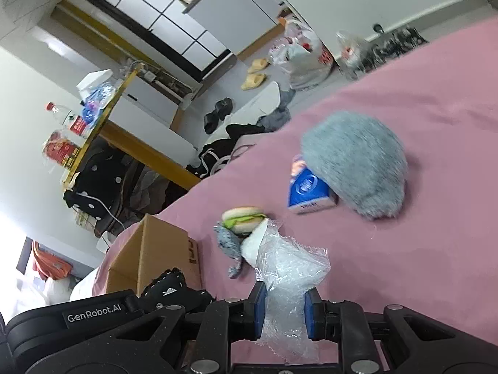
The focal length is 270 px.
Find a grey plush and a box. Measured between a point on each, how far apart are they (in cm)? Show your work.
Grey plush: pixel (354, 160), depth ≈ 19.2 cm
Box: pixel (161, 252), depth ≈ 32.3 cm
Offset in the image plane ≈ 22.7 cm
Depth offset = 32.3 - 19.2 = 13.1 cm
Total distance = sqrt(offset in the image plane^2 + depth offset^2) = sqrt(22.7^2 + 13.1^2) = 26.2 cm
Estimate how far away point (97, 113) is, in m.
0.601
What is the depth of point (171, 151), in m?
1.587
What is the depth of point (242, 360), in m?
0.244
